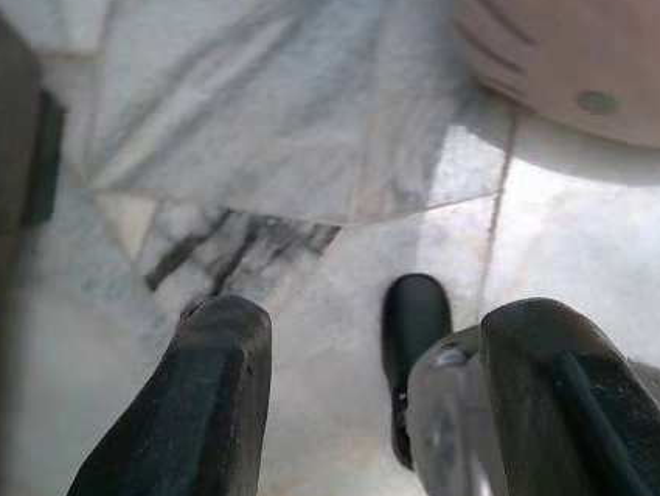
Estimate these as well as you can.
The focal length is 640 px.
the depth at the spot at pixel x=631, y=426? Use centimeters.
About 6.2 centimetres
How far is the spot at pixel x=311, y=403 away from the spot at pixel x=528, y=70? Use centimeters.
About 37.4 centimetres
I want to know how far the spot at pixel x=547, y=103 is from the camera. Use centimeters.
About 55.3 centimetres
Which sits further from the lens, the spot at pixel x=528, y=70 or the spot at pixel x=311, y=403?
The spot at pixel x=311, y=403
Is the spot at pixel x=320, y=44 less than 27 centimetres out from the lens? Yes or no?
No
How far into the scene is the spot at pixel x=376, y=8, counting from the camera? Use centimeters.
About 63.8 centimetres
